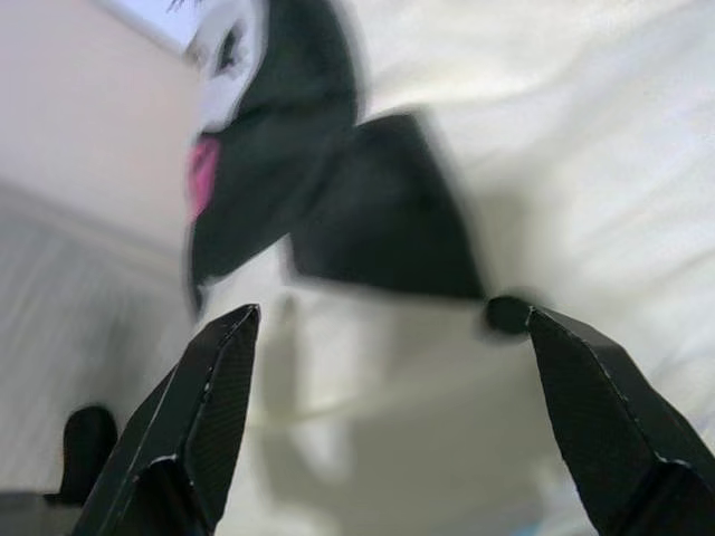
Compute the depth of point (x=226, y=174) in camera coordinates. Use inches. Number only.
5.8
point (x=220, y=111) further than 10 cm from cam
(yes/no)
Yes
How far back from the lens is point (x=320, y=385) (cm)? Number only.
14.7
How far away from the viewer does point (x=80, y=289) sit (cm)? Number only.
67.3
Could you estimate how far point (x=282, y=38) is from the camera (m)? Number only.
0.140
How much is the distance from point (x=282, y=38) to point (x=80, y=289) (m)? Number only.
0.670
